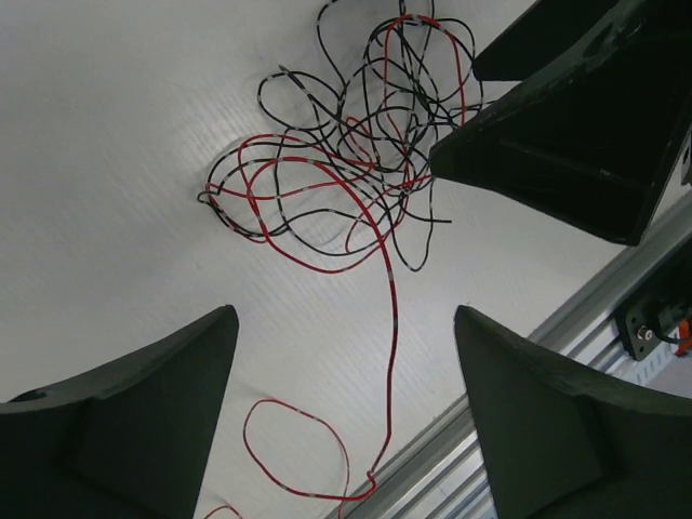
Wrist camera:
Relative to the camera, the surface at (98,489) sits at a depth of 0.069 m.
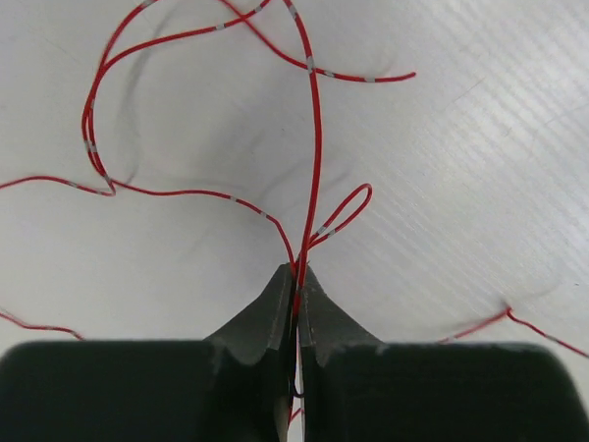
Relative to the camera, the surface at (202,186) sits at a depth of 0.152 m.
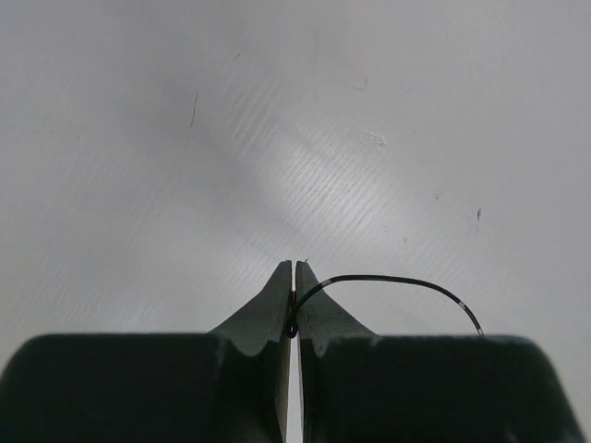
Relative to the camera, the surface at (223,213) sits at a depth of 0.211 m.
